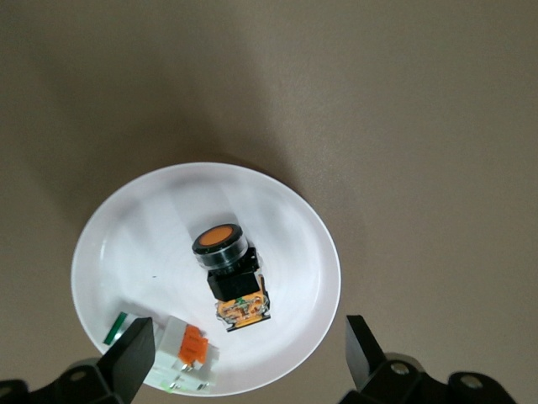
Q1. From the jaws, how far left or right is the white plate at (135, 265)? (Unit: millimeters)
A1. Left by 85mm.

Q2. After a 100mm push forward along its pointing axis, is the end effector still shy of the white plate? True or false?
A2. False.

